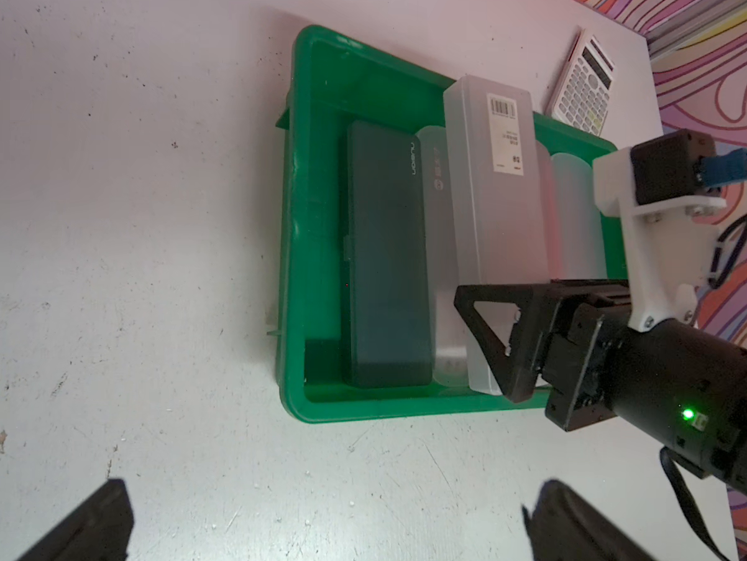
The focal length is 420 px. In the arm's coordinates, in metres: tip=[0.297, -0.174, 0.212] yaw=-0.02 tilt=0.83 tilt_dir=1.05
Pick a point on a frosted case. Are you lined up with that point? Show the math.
Frosted case: pixel (499, 192)
Going straight down, the gripper lands at: (187, 420)
Error right in the picture ~ 0.189 m
Error up in the picture ~ 0.145 m
Picture right, in the arm's axes = (cos(yaw), sin(yaw)) = (cos(-0.02), sin(-0.02)) = (1.000, -0.020)
Picture up, in the arm's axes = (-sin(yaw), cos(yaw)) = (0.020, 1.000)
Move = error right * picture right + error up * picture up = 0.189 * (1.000, -0.020) + 0.145 * (0.020, 1.000) = (0.192, 0.141) m
New position = tip + move = (0.297, -0.174) + (0.192, 0.141) = (0.489, -0.033) m
Distance to move = sqrt(0.192**2 + 0.141**2) = 0.238 m
Lined up (within 0.02 m)? 0.238 >= 0.02, so no
